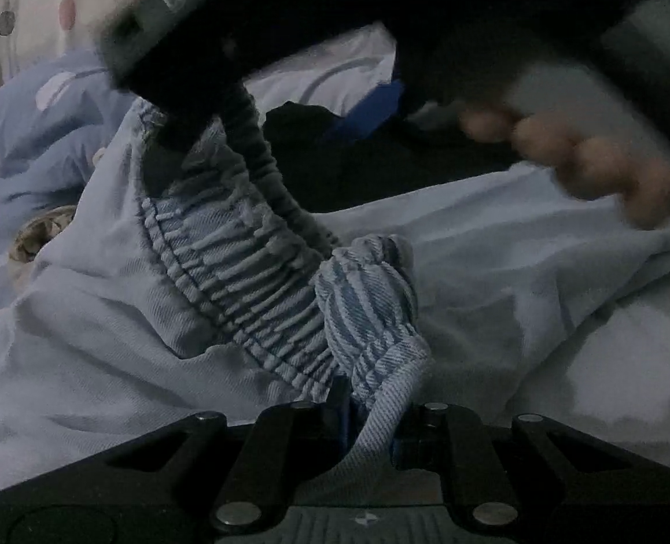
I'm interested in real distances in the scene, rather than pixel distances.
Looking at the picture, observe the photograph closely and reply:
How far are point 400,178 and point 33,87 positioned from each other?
2.421ft

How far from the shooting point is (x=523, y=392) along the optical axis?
21.9 cm

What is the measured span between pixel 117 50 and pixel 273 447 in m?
0.092

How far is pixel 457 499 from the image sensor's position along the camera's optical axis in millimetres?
61

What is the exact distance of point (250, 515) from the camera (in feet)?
0.191

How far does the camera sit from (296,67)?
777 millimetres

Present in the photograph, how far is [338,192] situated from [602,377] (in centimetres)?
31.4

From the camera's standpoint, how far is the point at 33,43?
3.083 feet

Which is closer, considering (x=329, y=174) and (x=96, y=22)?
(x=329, y=174)

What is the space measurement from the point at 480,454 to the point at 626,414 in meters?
0.174

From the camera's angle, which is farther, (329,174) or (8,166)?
(8,166)

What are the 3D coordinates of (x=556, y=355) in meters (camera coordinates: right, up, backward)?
(0.134, -0.050, -0.233)

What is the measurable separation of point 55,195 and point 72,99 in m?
0.170

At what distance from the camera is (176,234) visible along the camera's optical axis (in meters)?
0.158

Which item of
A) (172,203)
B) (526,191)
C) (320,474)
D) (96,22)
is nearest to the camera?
(320,474)

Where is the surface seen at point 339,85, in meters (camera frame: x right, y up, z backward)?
(0.004, 0.298, -0.643)

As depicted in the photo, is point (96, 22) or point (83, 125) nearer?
point (83, 125)

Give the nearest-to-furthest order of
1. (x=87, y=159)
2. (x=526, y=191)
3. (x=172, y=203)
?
1. (x=172, y=203)
2. (x=526, y=191)
3. (x=87, y=159)

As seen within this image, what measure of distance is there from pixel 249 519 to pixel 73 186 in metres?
0.743

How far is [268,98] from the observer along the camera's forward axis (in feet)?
2.079

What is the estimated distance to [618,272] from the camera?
244 mm

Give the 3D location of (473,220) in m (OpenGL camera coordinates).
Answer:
(0.121, 0.046, -0.361)

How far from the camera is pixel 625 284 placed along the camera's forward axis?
24.8cm
